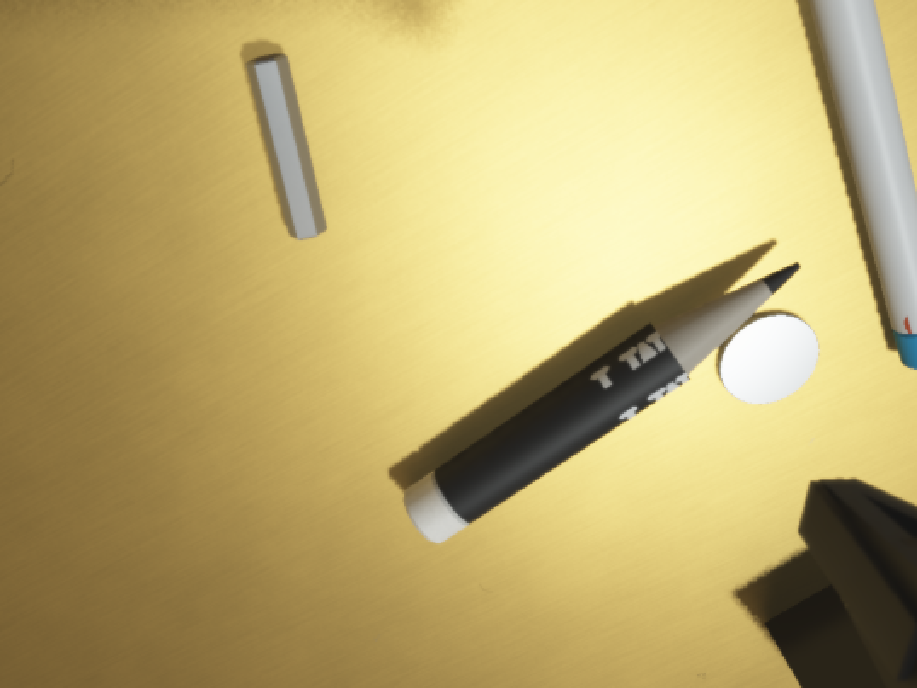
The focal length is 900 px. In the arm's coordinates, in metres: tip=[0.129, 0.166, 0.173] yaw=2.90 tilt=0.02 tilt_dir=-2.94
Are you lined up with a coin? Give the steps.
Coin: pixel (767, 358)
Spot straight below the gripper: (322, 227)
Error right in the picture ~ 0.097 m
Error up in the picture ~ -0.033 m
Picture right, in the arm's axes = (cos(yaw), sin(yaw)) = (cos(2.90), sin(2.90)) = (-0.971, 0.239)
Picture up, in the arm's axes = (-sin(yaw), cos(yaw)) = (-0.239, -0.971)
Move = error right * picture right + error up * picture up = 0.097 * (-0.971, 0.239) + (-0.033) * (-0.239, -0.971) = (-0.086, 0.055) m
Target = tip + move = (0.129, 0.166) + (-0.086, 0.055) = (0.043, 0.221) m
Distance to move = sqrt((-0.086)**2 + 0.055**2) = 0.102 m
Lined up (within 0.02 m)? 0.102 >= 0.02, so no
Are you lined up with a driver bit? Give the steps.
Driver bit: pixel (287, 145)
Spot straight below the gripper: (322, 227)
Error right in the picture ~ -0.006 m
Error up in the picture ~ 0.018 m
Picture right, in the arm's axes = (cos(yaw), sin(yaw)) = (cos(2.90), sin(2.90)) = (-0.971, 0.239)
Picture up, in the arm's axes = (-sin(yaw), cos(yaw)) = (-0.239, -0.971)
Move = error right * picture right + error up * picture up = -0.006 * (-0.971, 0.239) + 0.018 * (-0.239, -0.971) = (0.002, -0.019) m
Target = tip + move = (0.129, 0.166) + (0.002, -0.019) = (0.131, 0.147) m
Distance to move = sqrt(0.002**2 + (-0.019)**2) = 0.019 m
Lined up (within 0.02 m)? 0.019 < 0.02, so yes
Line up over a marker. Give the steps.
Marker: pixel (580, 411)
Spot straight below the gripper: (322, 227)
Error right in the picture ~ 0.053 m
Error up in the picture ~ -0.038 m
Picture right, in the arm's axes = (cos(yaw), sin(yaw)) = (cos(2.90), sin(2.90)) = (-0.971, 0.239)
Picture up, in the arm's axes = (-sin(yaw), cos(yaw)) = (-0.239, -0.971)
Move = error right * picture right + error up * picture up = 0.053 * (-0.971, 0.239) + (-0.038) * (-0.239, -0.971) = (-0.042, 0.050) m
Target = tip + move = (0.129, 0.166) + (-0.042, 0.050) = (0.087, 0.216) m
Distance to move = sqrt((-0.042)**2 + 0.050**2) = 0.065 m
Lined up already (within 0.02 m)? 0.065 >= 0.02, so no
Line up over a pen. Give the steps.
Pen: pixel (883, 176)
Spot straight below the gripper: (322, 227)
Error right in the picture ~ 0.109 m
Error up in the picture ~ 0.010 m
Picture right, in the arm's axes = (cos(yaw), sin(yaw)) = (cos(2.90), sin(2.90)) = (-0.971, 0.239)
Picture up, in the arm's axes = (-sin(yaw), cos(yaw)) = (-0.239, -0.971)
Move = error right * picture right + error up * picture up = 0.109 * (-0.971, 0.239) + 0.010 * (-0.239, -0.971) = (-0.108, 0.016) m
Target = tip + move = (0.129, 0.166) + (-0.108, 0.016) = (0.021, 0.182) m
Distance to move = sqrt((-0.108)**2 + 0.016**2) = 0.109 m
Lined up already (within 0.02 m)? 0.109 >= 0.02, so no
